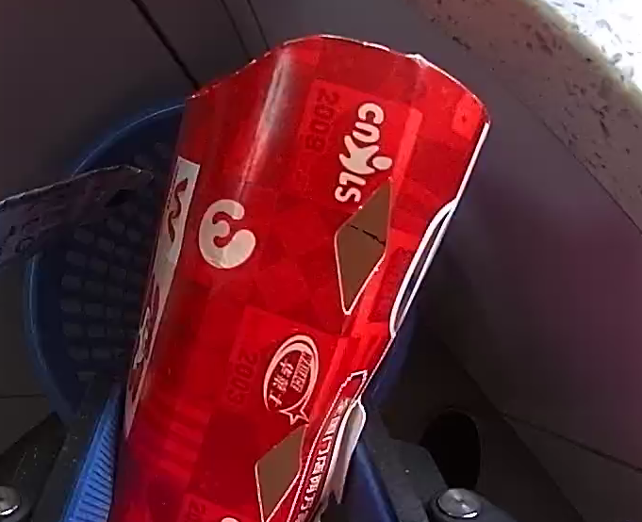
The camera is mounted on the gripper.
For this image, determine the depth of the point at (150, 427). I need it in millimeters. 93 mm
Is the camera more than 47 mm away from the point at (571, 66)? yep
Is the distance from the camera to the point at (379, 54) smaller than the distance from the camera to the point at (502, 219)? yep
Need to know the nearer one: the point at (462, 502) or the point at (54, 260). the point at (462, 502)
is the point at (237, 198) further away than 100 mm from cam nope
